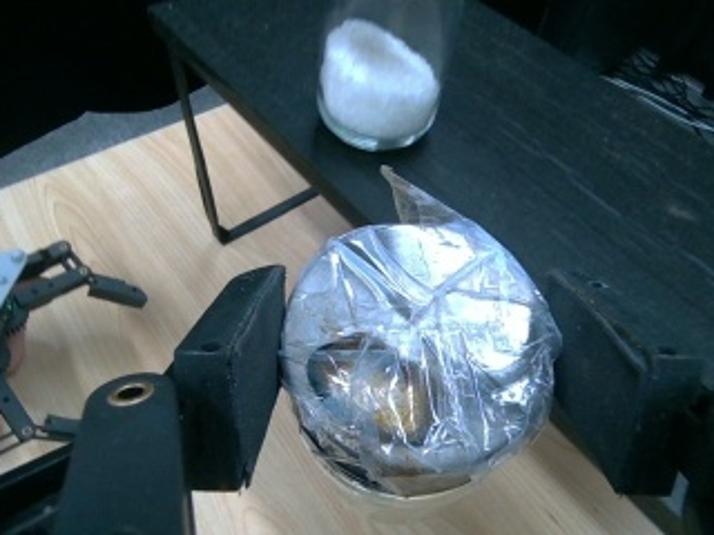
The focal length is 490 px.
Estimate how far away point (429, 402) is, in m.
0.076
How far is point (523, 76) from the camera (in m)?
0.295
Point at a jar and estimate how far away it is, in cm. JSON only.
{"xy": [387, 36], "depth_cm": 18.8}
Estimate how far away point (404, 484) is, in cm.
7.7
